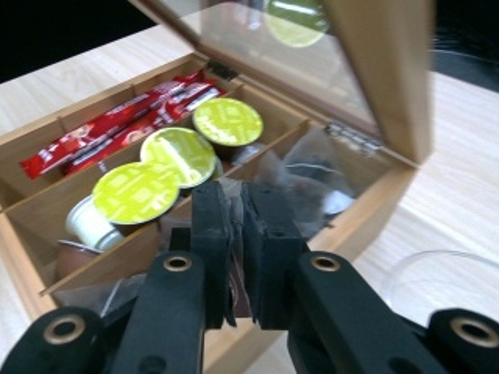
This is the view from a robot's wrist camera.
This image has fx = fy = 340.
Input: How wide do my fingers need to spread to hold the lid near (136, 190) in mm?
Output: about 49mm
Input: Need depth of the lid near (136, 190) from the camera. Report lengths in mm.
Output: about 204mm
